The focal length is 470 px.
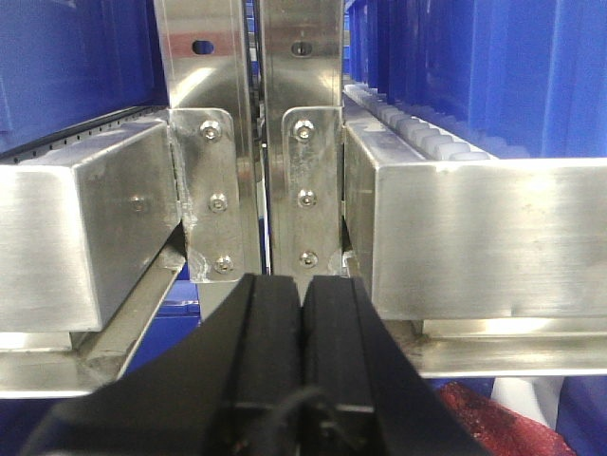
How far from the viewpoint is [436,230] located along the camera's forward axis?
7.36 inches

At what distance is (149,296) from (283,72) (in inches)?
6.06

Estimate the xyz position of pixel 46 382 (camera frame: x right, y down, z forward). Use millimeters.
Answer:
(-108, 77, 208)

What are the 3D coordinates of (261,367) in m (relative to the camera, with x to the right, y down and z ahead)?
(-0.005, 0.026, 0.076)

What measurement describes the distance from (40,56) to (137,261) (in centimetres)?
19.5

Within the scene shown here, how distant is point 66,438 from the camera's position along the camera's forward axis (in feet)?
0.17

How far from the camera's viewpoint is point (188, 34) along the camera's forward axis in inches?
10.51

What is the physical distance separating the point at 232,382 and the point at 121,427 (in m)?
0.02

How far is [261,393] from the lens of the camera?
0.229ft

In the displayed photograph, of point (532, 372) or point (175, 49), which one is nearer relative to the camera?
point (532, 372)

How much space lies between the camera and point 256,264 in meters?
0.33

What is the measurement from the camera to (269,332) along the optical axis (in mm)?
86

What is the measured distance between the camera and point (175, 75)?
278 mm

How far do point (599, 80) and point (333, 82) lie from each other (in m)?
0.14

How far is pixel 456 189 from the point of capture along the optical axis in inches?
7.16

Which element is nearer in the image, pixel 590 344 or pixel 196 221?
pixel 590 344

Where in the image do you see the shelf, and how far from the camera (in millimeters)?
[446, 238], 188 millimeters
